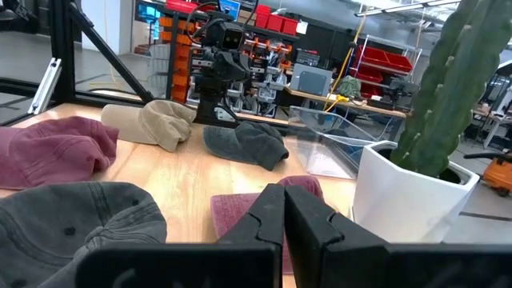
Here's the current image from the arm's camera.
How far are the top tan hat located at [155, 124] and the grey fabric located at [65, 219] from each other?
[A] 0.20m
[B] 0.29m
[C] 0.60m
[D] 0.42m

B

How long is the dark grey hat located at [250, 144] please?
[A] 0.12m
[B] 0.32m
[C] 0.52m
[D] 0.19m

D

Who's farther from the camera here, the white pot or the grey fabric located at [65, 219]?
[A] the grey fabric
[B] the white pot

B

